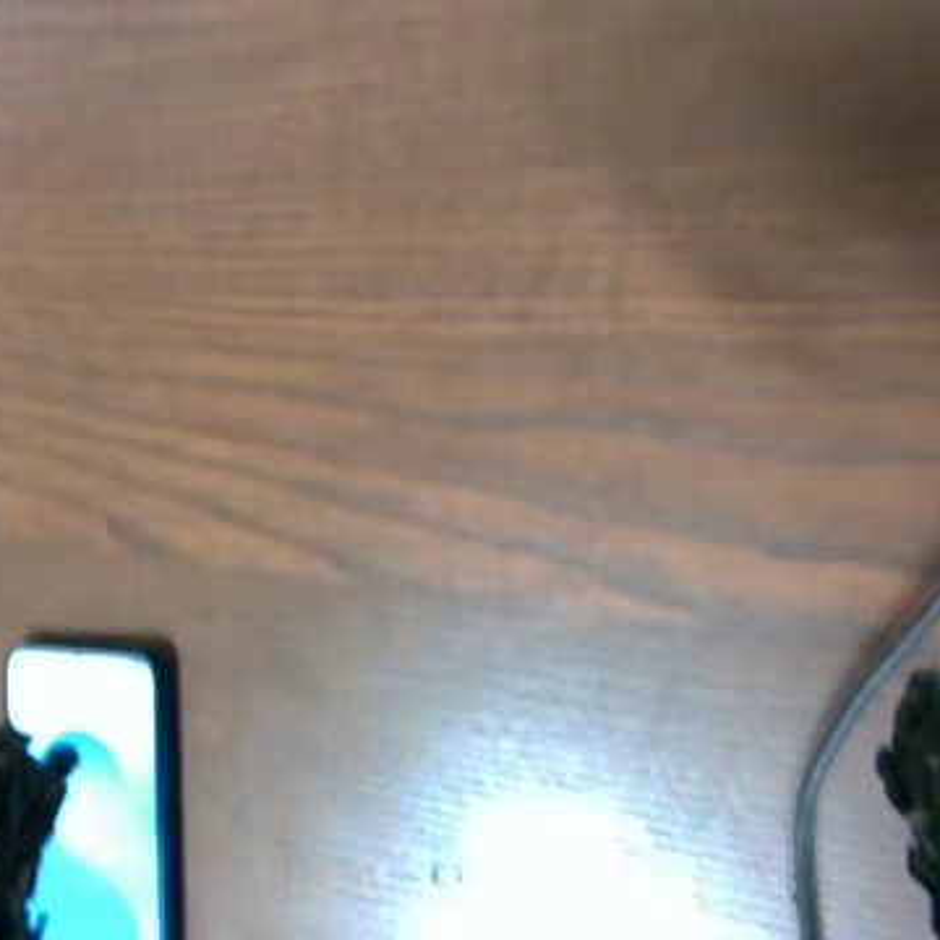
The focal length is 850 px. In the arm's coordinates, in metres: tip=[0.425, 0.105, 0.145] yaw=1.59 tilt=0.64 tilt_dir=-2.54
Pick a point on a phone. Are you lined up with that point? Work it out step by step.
Phone: at (90, 682)
Spot straight below the gripper: (640, 640)
Gap right in the image ≈ -0.192 m
Gap up in the image ≈ -0.024 m
Image right, in the arm's axes = (cos(yaw), sin(yaw)) = (cos(1.59), sin(1.59)) = (-0.019, 1.000)
Image up, in the arm's axes = (-sin(yaw), cos(yaw)) = (-1.000, -0.019)
Move = gap right × image right + gap up × image up = -0.192 × (-0.019, 1.000) + (-0.024) × (-1.000, -0.019) = (0.028, -0.192) m
New position = tip + move = (0.425, 0.105) + (0.028, -0.192) = (0.453, -0.087) m
Length of the move = √(0.028² + (-0.192)²) = 0.194 m
Lined up (within 0.02 m)? 0.194 ≥ 0.02, so no
